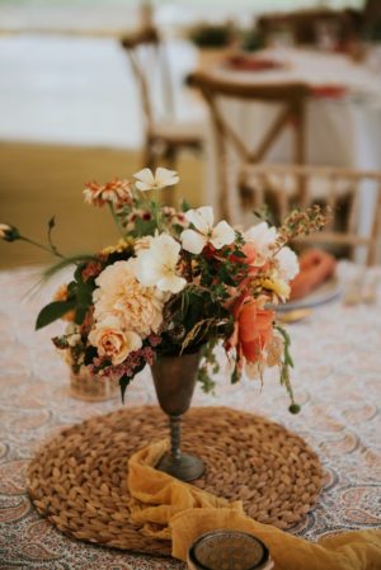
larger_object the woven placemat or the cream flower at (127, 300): the woven placemat
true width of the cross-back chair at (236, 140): 0.4 meters
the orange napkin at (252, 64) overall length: 0.2 meters
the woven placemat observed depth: 2.0 meters
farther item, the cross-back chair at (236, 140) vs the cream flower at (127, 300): the cross-back chair
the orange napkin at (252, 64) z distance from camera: 4.3 meters
